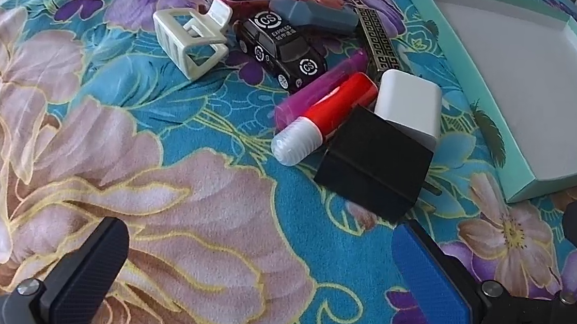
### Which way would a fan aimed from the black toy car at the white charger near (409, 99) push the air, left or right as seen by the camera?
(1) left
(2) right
(2) right

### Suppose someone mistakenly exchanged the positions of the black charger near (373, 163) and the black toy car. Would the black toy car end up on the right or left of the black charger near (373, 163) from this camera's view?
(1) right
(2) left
(1) right

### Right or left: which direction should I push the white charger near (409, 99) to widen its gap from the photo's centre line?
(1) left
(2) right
(2) right

